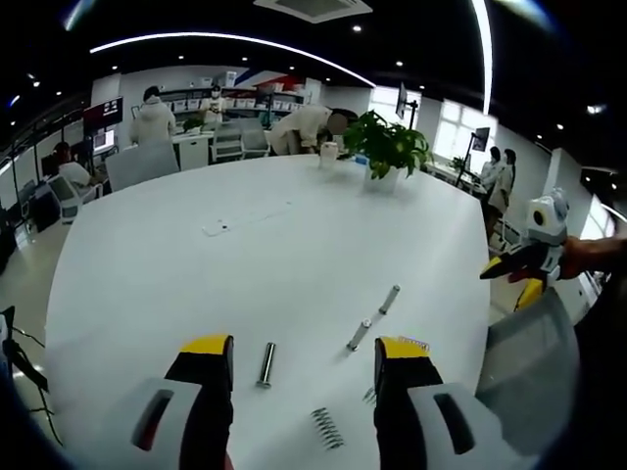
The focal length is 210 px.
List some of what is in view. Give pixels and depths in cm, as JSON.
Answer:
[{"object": "fallen pin", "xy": [265, 365], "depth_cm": 20.8}]

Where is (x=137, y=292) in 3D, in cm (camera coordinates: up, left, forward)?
(-8.2, 29.1, 25.7)

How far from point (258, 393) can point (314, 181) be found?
76.3 centimetres

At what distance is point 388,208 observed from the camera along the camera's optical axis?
68.3cm

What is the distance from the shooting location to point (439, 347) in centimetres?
24.8

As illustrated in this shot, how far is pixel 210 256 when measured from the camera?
366 millimetres

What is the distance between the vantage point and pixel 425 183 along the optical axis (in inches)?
47.86

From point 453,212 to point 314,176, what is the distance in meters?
0.680

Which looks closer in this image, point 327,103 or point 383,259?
point 383,259

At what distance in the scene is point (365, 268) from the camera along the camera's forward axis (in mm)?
392

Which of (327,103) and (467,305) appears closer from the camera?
(467,305)

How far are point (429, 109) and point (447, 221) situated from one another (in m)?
5.650

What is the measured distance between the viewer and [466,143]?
3.652 m

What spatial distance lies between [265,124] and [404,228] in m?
4.164

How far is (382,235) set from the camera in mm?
514

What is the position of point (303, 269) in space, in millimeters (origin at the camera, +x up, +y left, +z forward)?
(-46, 9, 370)

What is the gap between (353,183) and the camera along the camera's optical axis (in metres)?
0.862
